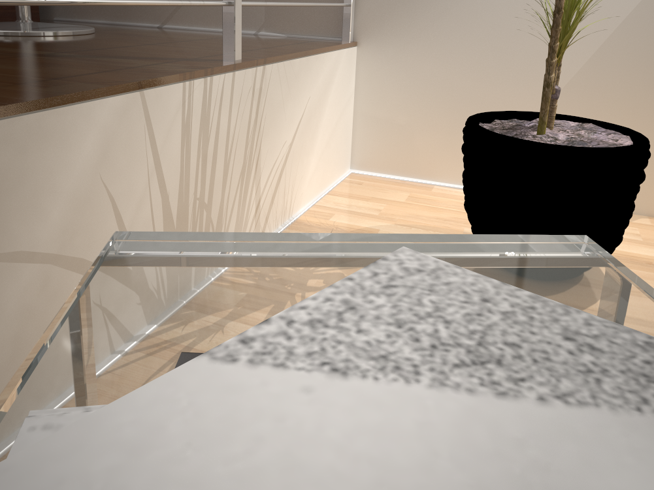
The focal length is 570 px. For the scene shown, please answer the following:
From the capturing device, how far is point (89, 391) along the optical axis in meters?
0.29

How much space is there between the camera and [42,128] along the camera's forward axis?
706 millimetres

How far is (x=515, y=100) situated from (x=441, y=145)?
0.27 meters

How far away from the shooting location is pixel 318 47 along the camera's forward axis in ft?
5.00

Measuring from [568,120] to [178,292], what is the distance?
121 cm

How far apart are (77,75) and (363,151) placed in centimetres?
119

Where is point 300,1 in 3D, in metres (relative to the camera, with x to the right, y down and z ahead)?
(-0.09, -0.81, 1.82)

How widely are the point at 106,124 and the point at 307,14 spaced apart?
1.21 metres

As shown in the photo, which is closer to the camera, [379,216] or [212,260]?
[212,260]

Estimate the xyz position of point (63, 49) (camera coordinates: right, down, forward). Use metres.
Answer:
(-0.58, -0.43, 1.21)

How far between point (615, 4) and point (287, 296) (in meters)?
1.57

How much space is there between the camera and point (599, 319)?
18cm

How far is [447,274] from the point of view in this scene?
0.20 metres

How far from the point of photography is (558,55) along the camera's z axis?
1184mm

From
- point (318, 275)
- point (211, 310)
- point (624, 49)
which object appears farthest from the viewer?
point (624, 49)

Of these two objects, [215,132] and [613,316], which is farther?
[215,132]

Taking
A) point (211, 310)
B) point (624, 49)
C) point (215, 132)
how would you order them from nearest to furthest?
point (211, 310)
point (215, 132)
point (624, 49)

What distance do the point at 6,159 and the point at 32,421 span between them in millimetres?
576

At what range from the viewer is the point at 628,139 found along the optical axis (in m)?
1.19

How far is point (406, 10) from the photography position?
1.71 m

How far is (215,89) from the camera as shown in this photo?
3.48ft

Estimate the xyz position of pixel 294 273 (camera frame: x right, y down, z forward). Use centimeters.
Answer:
(-2, 2, 41)

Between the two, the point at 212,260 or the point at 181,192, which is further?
the point at 181,192
